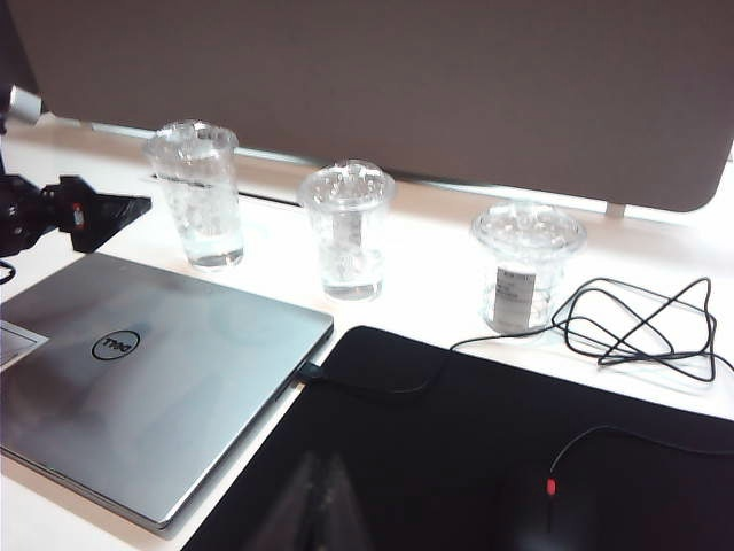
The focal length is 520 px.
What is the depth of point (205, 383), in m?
0.43
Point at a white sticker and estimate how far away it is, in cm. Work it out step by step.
Pixel: (513, 292)
Edge pixels: (495, 299), (531, 302)
Apparent span = √((531 - 495)² + (302 - 299)²) = 36 px
Physical span ≈ 3.0 cm
Depth = focal length × physical span / apparent span = 520 × 3.0 / 36 = 43.3 cm
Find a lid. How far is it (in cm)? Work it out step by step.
Pixel: (352, 184)
Edge pixels: (300, 187), (394, 183)
Apparent span = √((394 - 300)² + (187 - 183)²) = 94 px
Physical span ≈ 9.1 cm
Depth = focal length × physical span / apparent span = 520 × 9.1 / 94 = 50.3 cm
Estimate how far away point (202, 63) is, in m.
0.84
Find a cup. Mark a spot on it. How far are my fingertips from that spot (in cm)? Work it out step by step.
Where the fingertips would meet: pixel (324, 477), depth ≈ 9.6 cm
Cup: pixel (189, 154), depth ≈ 52.6 cm
Ahead = object depth - fingertip depth = 52.6 - 9.6 = 43.0 cm
Right of the fingertips ≈ -17.6 cm
Down from the fingertips ≈ -15.7 cm
Distance = √(ahead² + right² + down²) = √(43.0² + (-17.6)² + (-15.7)²) = 49.0 cm
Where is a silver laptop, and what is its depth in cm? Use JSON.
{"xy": [154, 364], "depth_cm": 44.8}
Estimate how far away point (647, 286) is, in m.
0.56
